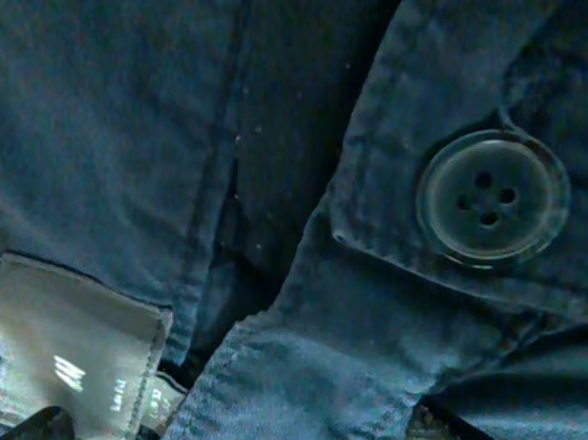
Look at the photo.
**I want a half-size crop that includes the part of the garment at (197, 140). Which half do I discard, left or right?
[1] right
[2] left**
1

**Once the photo is flipped top to bottom, which side of the frame holds the garment at (197, 140), right or left?
[1] right
[2] left**
2

